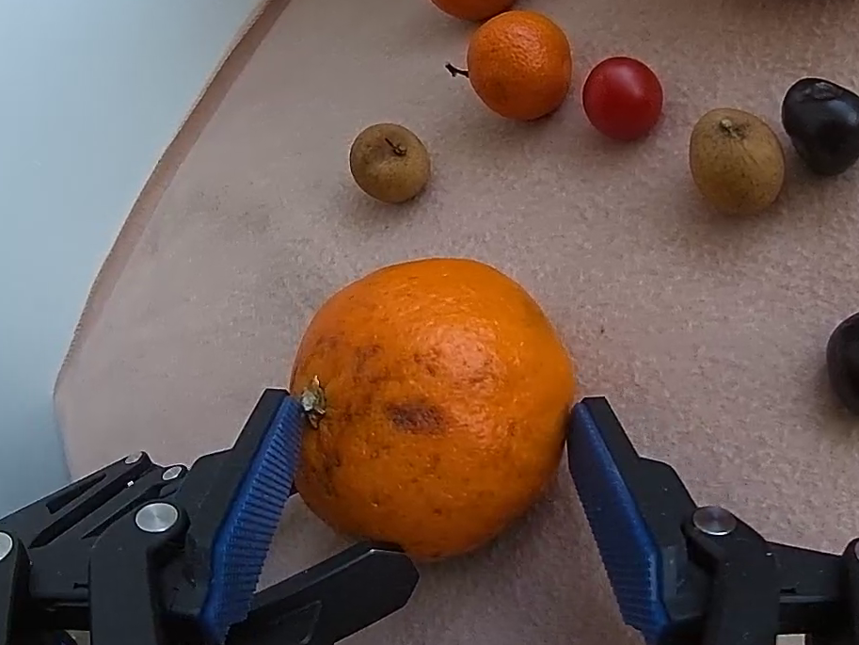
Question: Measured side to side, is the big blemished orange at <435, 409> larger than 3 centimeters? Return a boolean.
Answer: true

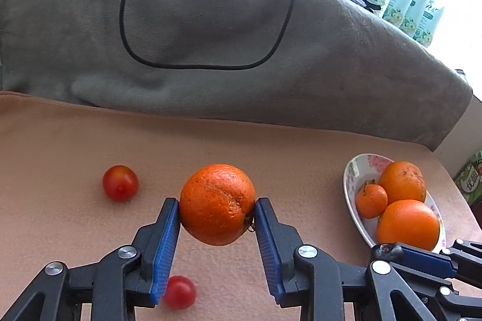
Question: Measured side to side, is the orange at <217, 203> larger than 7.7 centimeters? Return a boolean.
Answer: false

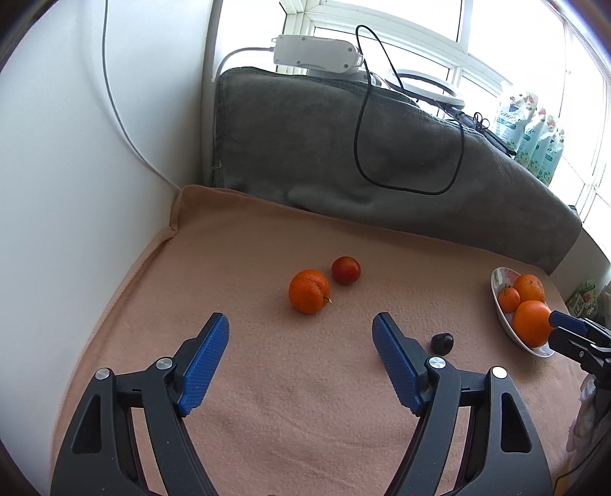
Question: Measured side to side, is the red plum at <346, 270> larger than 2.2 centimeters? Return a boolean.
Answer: true

